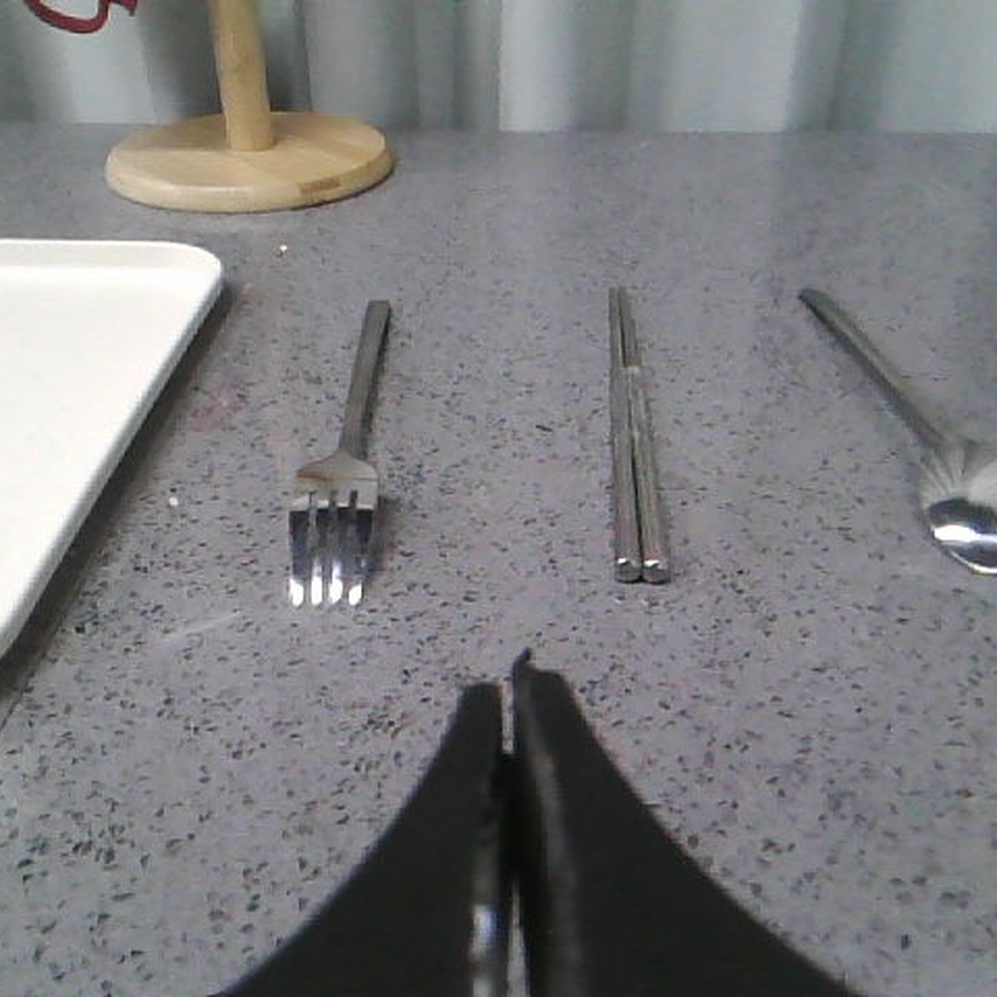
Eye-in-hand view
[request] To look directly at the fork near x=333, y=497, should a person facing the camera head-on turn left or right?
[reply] right
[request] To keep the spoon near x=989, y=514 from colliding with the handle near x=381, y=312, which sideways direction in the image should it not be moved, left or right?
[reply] left
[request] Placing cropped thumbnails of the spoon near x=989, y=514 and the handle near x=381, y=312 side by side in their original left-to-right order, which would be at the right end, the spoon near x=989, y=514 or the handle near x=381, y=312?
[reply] the spoon
